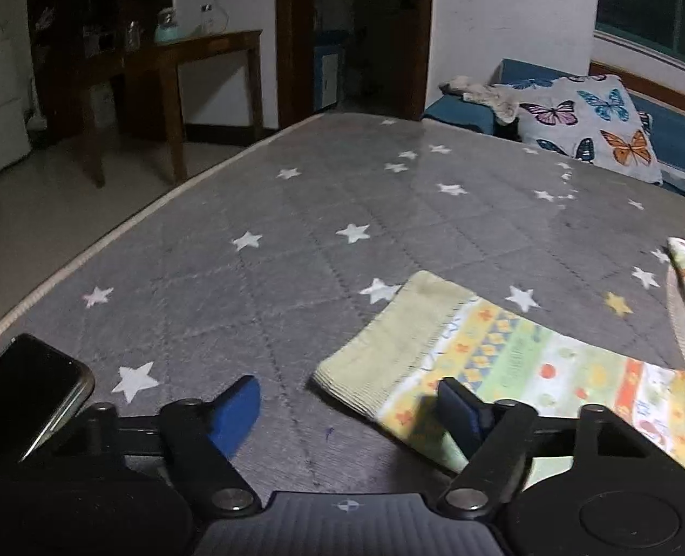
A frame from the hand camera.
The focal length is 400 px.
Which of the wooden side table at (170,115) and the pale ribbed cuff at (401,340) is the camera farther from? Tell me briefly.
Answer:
the wooden side table
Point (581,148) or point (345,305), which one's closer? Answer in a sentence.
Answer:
It's point (345,305).
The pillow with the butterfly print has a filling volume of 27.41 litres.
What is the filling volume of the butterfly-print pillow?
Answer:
27.41 litres
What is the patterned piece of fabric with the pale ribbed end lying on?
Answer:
It is lying on the grey quilted cover with the star pattern.
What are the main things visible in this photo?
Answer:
A grey quilted cover with stars, a patterned garment or cloth, a phone, a butterfly pillow, a wooden table and the gripper are in view.
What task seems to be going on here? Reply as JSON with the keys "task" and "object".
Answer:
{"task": "handling or folding fabric", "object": "colourful patterned fabric with a pale ribbed end"}
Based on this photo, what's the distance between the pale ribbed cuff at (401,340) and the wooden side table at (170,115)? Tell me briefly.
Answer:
Approximately 1789mm.
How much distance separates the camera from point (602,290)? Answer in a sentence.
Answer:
That's 242mm.
